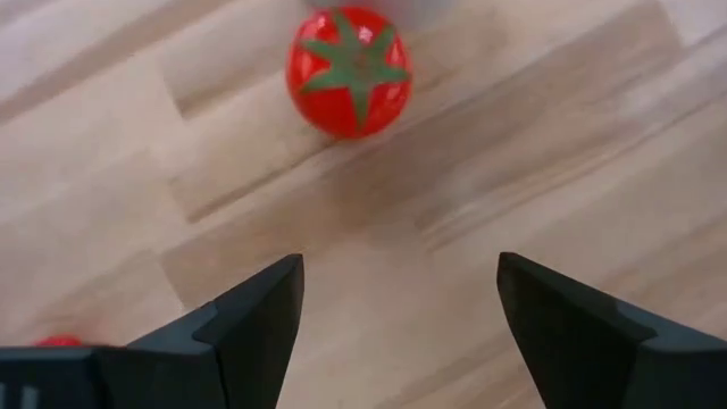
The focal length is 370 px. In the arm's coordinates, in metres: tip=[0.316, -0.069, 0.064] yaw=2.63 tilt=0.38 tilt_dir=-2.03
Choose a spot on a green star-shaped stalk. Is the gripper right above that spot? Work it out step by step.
Green star-shaped stalk: at (359, 69)
Going straight down, the gripper lands at: (394, 243)
Gap right in the image ~ -0.016 m
Gap up in the image ~ 0.069 m
Image right, in the arm's axes = (cos(yaw), sin(yaw)) = (cos(2.63), sin(2.63)) = (-0.872, 0.490)
Image up, in the arm's axes = (-sin(yaw), cos(yaw)) = (-0.490, -0.872)
Move = gap right * image right + gap up * image up = -0.016 * (-0.872, 0.490) + 0.069 * (-0.490, -0.872) = (-0.020, -0.068) m
Target = tip + move = (0.316, -0.069) + (-0.020, -0.068) = (0.296, -0.137) m
Length of the move = sqrt((-0.020)**2 + (-0.068)**2) = 0.071 m
Lined up (within 0.02 m)? 0.071 >= 0.02, so no
